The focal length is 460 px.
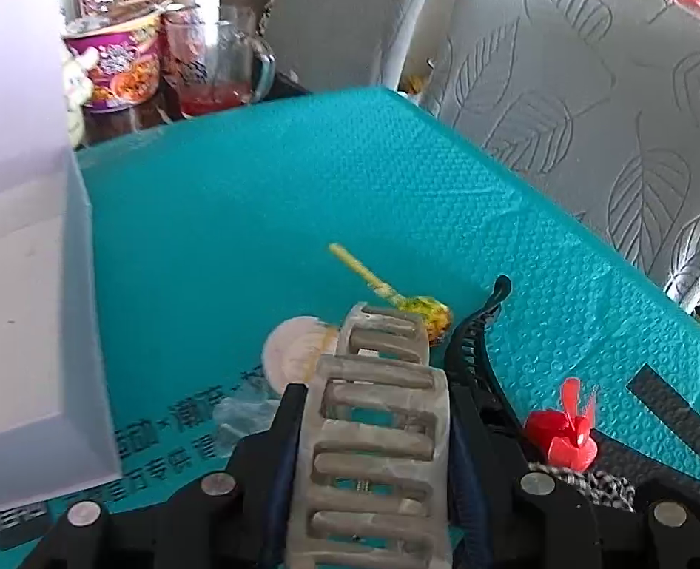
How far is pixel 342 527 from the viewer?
80mm

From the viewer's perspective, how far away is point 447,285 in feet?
0.860

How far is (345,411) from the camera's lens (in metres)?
0.109

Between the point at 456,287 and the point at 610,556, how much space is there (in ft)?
0.680

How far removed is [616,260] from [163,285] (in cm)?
29.3

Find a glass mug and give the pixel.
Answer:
[220,61]

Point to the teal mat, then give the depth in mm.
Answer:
[242, 194], 311 mm

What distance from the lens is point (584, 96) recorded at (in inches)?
15.83

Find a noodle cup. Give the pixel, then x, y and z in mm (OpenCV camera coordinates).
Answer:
(120,64), at (-251, -235, 405)

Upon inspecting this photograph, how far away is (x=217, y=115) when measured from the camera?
0.384m

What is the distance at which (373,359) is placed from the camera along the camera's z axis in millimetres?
115

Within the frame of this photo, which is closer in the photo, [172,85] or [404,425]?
[404,425]

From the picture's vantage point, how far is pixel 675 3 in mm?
335

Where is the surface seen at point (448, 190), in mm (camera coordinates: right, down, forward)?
(72, -69, 323)

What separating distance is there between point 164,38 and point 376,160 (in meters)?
0.349

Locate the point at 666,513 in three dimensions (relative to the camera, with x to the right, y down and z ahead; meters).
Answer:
(0.057, 0.043, 0.060)

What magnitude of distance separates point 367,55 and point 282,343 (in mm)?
611

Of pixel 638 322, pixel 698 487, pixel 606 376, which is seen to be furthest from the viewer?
pixel 638 322

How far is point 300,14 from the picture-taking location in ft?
2.526

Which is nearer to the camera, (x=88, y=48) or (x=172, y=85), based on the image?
(x=88, y=48)
